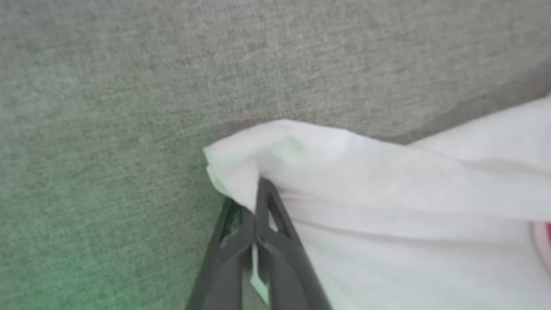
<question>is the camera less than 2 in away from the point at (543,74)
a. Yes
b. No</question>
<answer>b</answer>
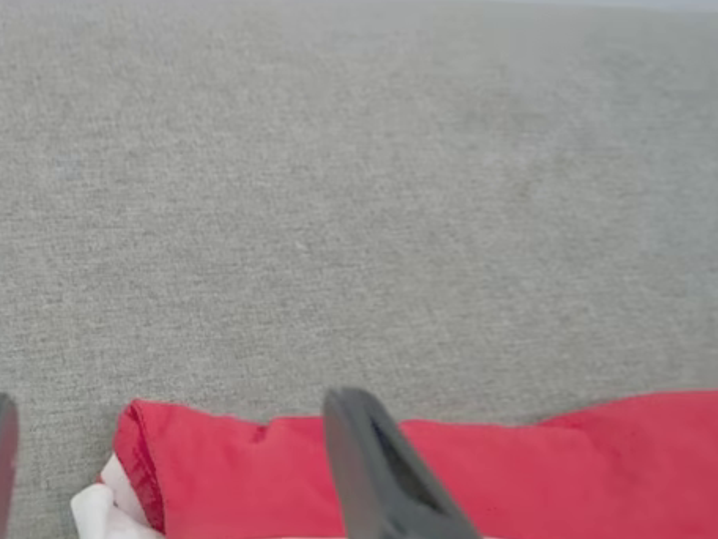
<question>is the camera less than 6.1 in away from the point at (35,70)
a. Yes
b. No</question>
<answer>b</answer>
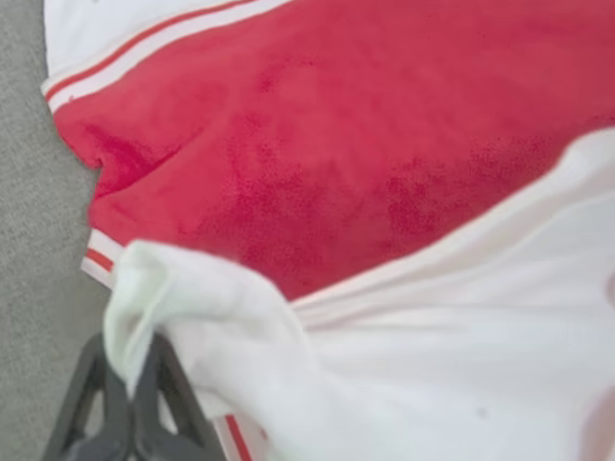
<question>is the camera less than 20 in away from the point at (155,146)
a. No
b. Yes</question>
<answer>b</answer>
